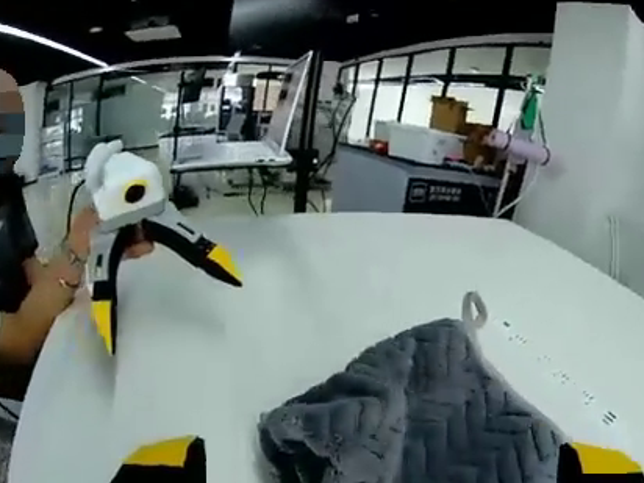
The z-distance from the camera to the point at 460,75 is 3.630 m.
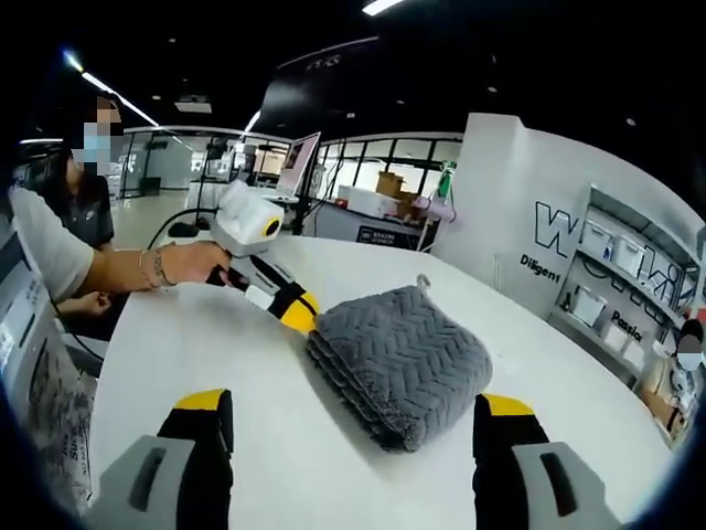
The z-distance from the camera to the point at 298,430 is 0.173 m.
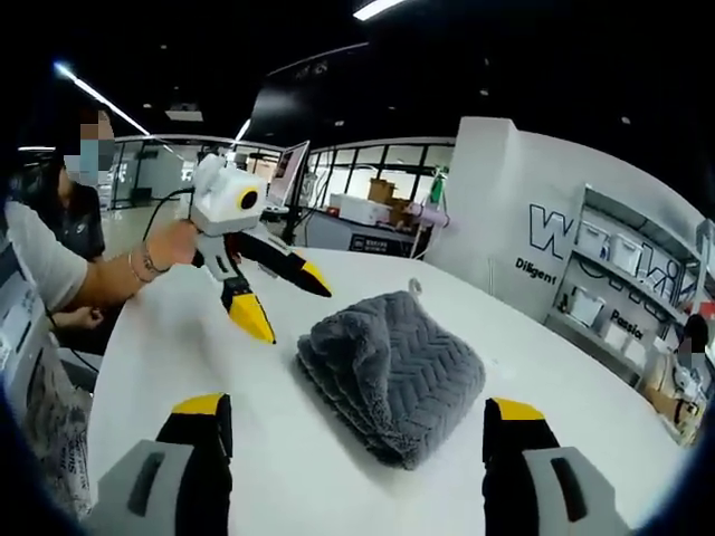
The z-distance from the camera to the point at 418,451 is 0.153 m.
